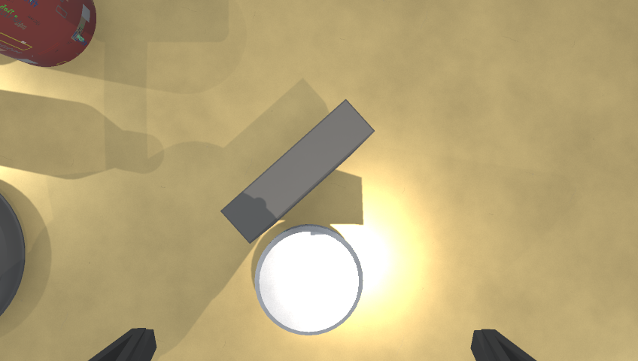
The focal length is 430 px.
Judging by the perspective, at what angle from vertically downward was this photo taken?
~3 deg

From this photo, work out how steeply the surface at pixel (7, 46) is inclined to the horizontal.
~87 deg

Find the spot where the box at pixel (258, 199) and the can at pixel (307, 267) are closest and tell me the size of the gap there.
~1 cm

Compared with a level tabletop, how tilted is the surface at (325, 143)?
~0 deg

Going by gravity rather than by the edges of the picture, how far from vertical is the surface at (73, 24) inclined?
~4 deg

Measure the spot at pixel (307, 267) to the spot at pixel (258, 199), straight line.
~13 cm

